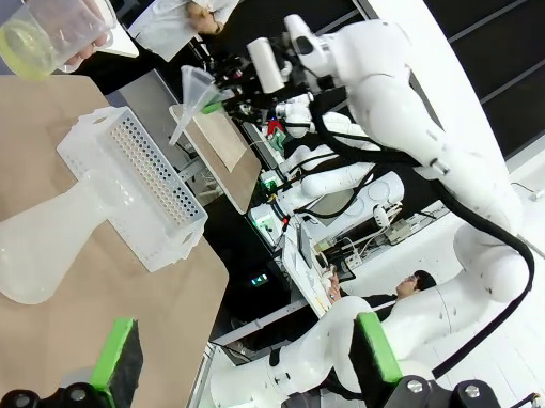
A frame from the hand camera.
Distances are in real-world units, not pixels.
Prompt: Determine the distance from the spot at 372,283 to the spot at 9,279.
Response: 416 centimetres

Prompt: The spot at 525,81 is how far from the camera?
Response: 385 centimetres

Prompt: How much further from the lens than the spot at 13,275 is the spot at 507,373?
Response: 177 centimetres

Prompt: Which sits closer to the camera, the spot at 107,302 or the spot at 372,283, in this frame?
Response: The spot at 107,302

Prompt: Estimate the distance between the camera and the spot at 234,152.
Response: 223 centimetres

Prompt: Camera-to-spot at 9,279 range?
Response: 35 centimetres

